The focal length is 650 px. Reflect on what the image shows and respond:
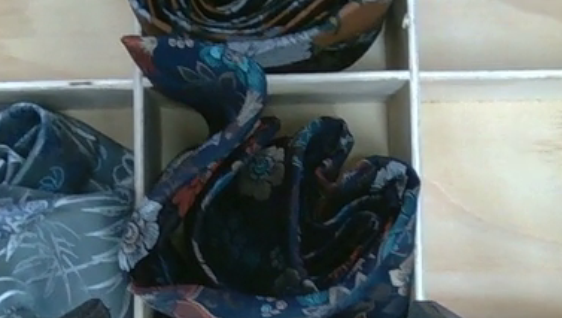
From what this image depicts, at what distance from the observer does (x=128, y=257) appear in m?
0.216

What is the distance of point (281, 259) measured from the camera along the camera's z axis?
0.800ft

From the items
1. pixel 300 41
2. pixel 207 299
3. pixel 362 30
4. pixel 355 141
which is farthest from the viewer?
pixel 355 141

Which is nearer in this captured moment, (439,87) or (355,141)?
(439,87)

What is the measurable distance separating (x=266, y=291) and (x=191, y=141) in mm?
94

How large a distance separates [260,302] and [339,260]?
0.050 meters

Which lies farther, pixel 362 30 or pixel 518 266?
pixel 518 266

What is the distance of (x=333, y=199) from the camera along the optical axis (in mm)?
261

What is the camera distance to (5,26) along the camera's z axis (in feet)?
1.005

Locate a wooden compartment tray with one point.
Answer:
[550,73]

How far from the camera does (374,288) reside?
0.246 m

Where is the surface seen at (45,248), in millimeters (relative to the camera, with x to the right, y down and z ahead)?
(-87, 33, 233)

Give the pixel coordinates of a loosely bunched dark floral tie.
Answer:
(281, 215)

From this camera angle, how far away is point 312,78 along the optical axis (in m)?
0.267

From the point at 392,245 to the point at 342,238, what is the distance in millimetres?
26

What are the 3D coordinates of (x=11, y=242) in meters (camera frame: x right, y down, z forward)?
(-0.095, 0.029, 0.222)

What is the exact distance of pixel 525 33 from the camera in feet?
1.024

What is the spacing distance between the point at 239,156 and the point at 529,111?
152mm

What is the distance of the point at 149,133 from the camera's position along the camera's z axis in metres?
0.270
